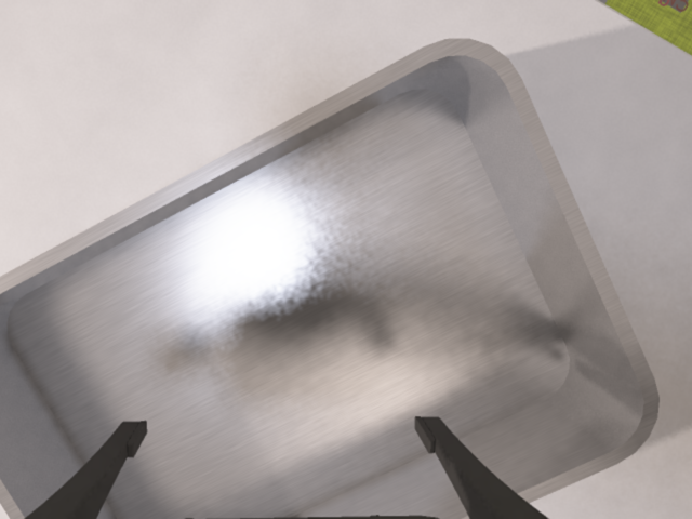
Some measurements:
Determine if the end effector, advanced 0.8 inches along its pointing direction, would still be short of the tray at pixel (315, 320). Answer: yes
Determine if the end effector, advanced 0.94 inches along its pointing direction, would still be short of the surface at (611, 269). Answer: yes
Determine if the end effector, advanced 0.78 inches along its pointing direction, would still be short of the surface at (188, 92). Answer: yes
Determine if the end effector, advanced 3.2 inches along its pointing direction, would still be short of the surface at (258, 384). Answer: no
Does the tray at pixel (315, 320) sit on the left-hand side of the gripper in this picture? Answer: no
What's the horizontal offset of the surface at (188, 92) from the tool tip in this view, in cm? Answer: Approximately 4 centimetres to the left.
